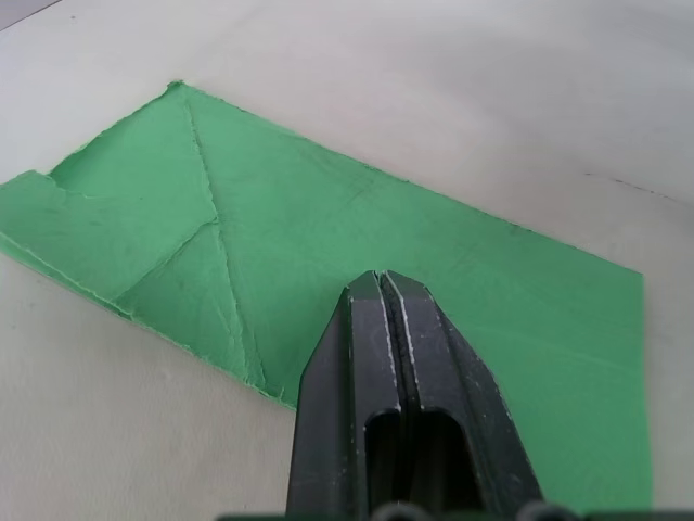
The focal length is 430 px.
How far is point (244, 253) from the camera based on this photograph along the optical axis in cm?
10.6

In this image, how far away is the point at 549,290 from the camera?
112 millimetres

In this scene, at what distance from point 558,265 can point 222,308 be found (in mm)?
90

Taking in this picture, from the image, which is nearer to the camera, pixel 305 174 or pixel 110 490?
pixel 110 490

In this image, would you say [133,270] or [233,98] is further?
[233,98]

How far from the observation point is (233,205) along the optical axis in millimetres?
114

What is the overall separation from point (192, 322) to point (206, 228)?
26 mm

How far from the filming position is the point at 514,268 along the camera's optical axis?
114 mm

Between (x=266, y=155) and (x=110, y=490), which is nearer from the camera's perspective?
(x=110, y=490)

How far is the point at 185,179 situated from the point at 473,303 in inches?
3.29

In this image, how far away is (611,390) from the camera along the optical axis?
3.82 inches

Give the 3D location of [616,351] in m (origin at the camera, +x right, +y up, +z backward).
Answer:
(0.066, -0.023, -0.104)

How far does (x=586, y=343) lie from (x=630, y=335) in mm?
15

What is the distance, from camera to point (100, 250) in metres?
0.10

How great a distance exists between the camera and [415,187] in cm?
12.9

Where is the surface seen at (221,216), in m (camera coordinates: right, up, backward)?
(-0.033, 0.011, -0.111)

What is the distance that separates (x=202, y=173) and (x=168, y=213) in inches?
0.64

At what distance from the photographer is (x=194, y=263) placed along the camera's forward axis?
0.338 feet

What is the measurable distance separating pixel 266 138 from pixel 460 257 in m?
0.07

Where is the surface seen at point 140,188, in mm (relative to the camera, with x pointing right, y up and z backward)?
(-56, 19, -115)

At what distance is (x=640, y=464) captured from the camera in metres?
0.09
